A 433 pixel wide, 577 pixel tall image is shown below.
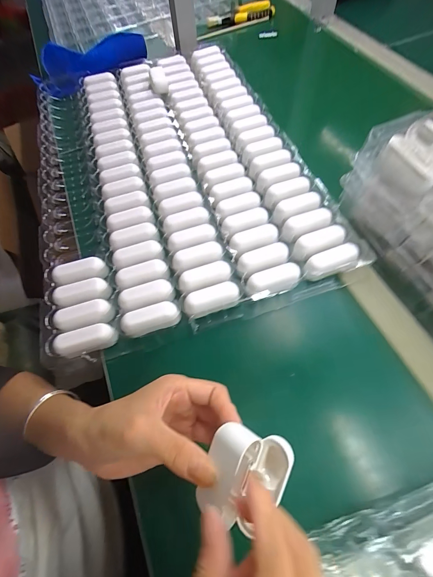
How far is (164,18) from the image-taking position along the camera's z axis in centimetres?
64.0

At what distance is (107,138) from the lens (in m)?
0.448

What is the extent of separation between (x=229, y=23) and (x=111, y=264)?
691 mm

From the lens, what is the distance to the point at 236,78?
1.611 ft

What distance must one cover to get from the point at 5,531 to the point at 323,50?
994mm

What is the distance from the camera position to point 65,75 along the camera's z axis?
52.4cm

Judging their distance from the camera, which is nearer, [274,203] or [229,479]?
[229,479]

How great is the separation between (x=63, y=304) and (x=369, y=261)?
36.0 centimetres

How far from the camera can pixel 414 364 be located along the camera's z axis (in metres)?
0.317

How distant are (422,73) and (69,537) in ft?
3.574

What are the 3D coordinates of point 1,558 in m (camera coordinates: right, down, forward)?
(-0.160, 0.200, 0.212)

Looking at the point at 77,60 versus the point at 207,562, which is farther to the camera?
the point at 77,60

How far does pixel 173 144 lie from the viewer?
43.0 centimetres

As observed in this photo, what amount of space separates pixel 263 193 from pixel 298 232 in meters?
0.081

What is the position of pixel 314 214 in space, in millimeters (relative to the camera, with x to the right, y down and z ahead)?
(124, -96, 357)

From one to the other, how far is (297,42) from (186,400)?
96.3cm

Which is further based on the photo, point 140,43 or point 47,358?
point 140,43

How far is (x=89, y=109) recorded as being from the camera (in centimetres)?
48.9

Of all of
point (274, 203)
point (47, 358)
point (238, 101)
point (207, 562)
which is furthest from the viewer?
point (238, 101)

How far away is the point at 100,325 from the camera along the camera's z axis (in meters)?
0.311

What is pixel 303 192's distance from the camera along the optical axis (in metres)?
0.374

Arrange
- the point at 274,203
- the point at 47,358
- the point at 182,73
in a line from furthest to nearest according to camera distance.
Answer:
the point at 182,73 > the point at 274,203 > the point at 47,358

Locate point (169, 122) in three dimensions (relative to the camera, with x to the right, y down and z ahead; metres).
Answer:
(-0.080, -0.282, 0.460)
